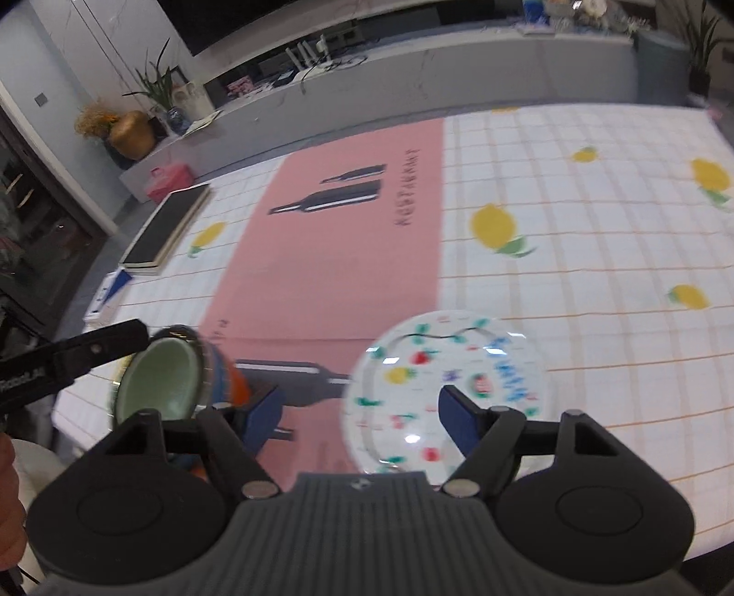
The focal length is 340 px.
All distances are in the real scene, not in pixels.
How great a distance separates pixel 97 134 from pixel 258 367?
241.6 cm

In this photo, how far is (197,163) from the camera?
1715 mm

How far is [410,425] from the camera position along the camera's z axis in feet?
0.751

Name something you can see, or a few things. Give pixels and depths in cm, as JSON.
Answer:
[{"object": "plate", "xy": [417, 394], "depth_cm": 24.1}, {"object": "pink mat", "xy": [330, 257], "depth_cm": 38.1}, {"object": "bowl", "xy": [158, 378], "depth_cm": 24.7}, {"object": "lemon cloth", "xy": [574, 220], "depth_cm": 29.5}]

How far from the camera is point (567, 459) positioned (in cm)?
6.0

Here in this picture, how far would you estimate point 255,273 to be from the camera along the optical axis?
41.5 cm

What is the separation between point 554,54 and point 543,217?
1.241 m

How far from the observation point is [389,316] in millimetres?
311

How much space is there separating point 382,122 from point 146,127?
1554mm

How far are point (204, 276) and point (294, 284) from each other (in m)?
0.173

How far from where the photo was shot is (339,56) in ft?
4.249

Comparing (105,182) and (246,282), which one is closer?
(246,282)

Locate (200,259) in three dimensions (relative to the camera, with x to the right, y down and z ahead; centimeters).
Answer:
(-25.3, -7.7, 48.9)

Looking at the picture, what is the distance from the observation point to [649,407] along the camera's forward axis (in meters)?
0.182

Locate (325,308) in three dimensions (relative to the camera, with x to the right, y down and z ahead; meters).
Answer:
(-0.037, -0.001, 0.342)

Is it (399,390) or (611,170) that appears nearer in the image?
(399,390)

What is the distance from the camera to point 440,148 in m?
0.436

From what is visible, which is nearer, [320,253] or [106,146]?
[320,253]
